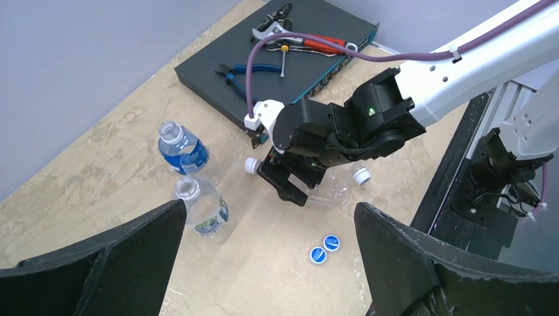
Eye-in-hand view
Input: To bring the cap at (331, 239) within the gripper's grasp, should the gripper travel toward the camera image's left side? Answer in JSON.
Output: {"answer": "no"}
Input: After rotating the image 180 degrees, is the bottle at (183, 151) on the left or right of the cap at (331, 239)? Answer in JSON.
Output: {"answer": "right"}
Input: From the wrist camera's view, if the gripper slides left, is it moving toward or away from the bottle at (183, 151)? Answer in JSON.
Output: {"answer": "toward"}
